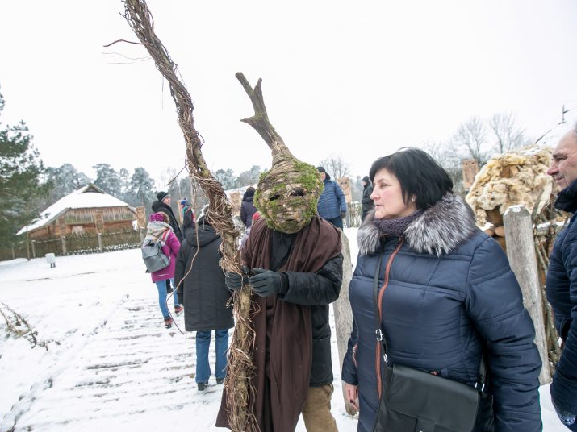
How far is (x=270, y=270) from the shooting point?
80.8 inches

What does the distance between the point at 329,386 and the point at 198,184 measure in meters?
1.57

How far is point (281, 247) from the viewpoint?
2.21 meters

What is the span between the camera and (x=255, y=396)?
6.61ft

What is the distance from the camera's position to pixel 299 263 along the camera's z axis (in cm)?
208

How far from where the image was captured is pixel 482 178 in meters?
3.61

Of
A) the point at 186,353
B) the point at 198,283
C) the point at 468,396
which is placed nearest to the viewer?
the point at 468,396

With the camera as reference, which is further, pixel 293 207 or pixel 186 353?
pixel 186 353

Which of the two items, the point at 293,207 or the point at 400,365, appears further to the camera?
the point at 293,207

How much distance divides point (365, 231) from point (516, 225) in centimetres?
193

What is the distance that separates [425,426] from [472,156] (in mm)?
49443

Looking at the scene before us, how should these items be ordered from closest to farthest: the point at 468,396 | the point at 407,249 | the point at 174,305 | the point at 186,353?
the point at 468,396
the point at 407,249
the point at 186,353
the point at 174,305

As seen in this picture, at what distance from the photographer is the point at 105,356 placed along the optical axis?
189 inches

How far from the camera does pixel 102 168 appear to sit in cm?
6483

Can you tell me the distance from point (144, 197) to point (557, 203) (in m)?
64.1

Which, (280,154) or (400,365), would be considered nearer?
(400,365)

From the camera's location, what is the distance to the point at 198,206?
2057 mm

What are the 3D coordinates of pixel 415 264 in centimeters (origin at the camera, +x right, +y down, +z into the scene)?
(58, 22, 147)

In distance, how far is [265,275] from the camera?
1.84 metres

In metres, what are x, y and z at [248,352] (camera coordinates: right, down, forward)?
(-0.26, 0.88, 2.03)

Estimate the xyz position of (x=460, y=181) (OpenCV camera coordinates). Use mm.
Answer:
(18168, -3570, 34737)

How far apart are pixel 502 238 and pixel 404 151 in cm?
263

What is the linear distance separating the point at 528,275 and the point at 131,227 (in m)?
33.1
